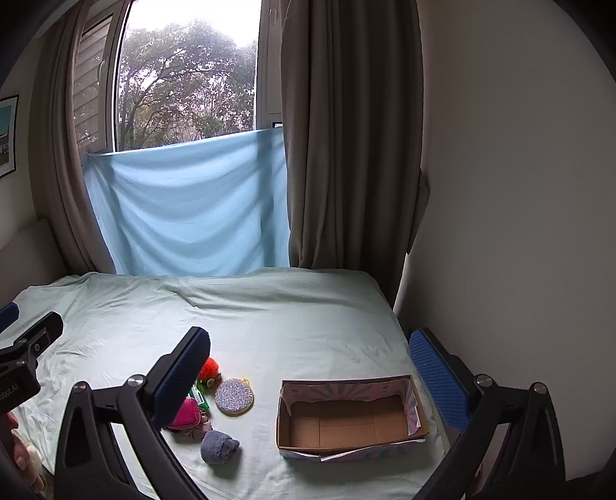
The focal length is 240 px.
[request] Find the depth of the point at 402,237. In cm, please. Answer in a sentence.
[reply] By my estimate, the point at 402,237 is 91.4 centimeters from the camera.
[request] Is the point at 295,270 less than 60 centimeters away from where the picture was taken?
[reply] No.
[request] What is the distance between the camera and the point at 244,140, in cm? Answer in a sentence.
[reply] The z-distance from the camera to the point at 244,140 is 90.3 centimeters.
[request] How far into the scene is the point at 328,391, counting from the camera, in cm? Answer in a sentence.
[reply] Seen from the camera, the point at 328,391 lies at a depth of 48.7 centimeters.
[request] I'm checking: the point at 310,92 further than 30 centimeters from the camera?
[reply] Yes.
[request] How far apart are the point at 328,391 and the point at 310,92 in real space, point to point, in cm? Answer in a sentence.
[reply] The 3D distance between the point at 328,391 and the point at 310,92 comes to 89.2 centimeters.
